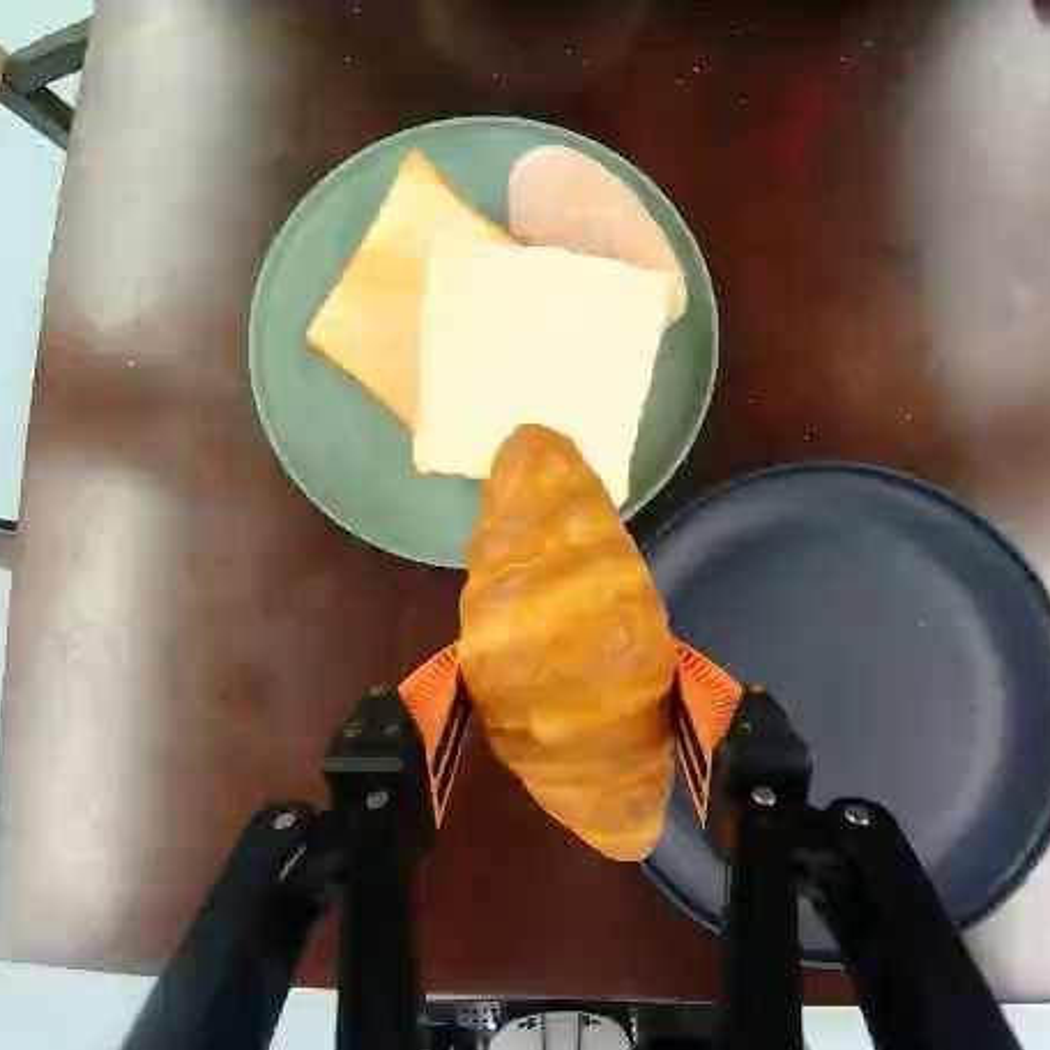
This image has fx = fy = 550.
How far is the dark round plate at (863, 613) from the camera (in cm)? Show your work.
Actual size ~ 24.3 cm
Edges: (751, 476), (1049, 839)
Apparent size = sqrt((1049 - 751)**2 + (839 - 476)**2) = 470 px
Distance = focal length * actual size / apparent size = 550 * 24.3 / 470 = 28.4 cm
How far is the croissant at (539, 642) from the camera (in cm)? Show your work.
Actual size ~ 6.1 cm
Edges: (461, 641), (673, 645)
Apparent size = sqrt((673 - 461)**2 + (645 - 641)**2) = 212 px
Distance = focal length * actual size / apparent size = 550 * 6.1 / 212 = 15.8 cm
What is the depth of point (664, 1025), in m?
0.700
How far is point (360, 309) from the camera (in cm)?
29.1
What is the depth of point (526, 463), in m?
0.160
